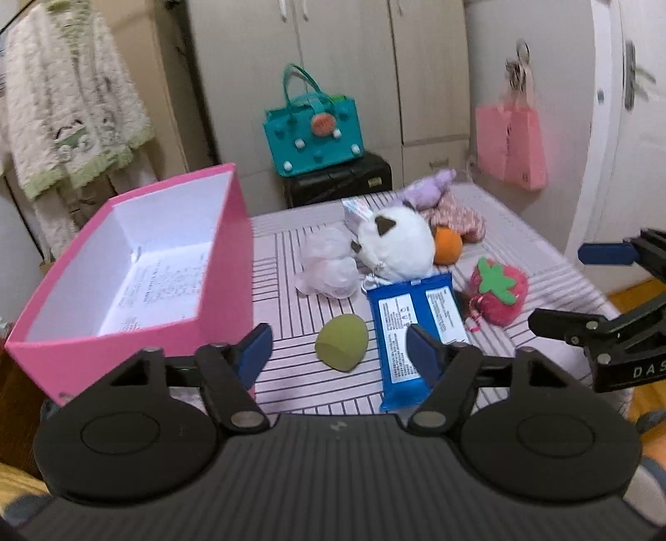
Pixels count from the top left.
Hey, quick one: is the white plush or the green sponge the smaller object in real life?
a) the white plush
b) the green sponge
b)
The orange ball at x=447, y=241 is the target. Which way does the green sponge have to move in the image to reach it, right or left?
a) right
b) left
a)
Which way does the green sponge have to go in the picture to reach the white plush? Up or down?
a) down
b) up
b)
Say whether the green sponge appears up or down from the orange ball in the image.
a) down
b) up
a)
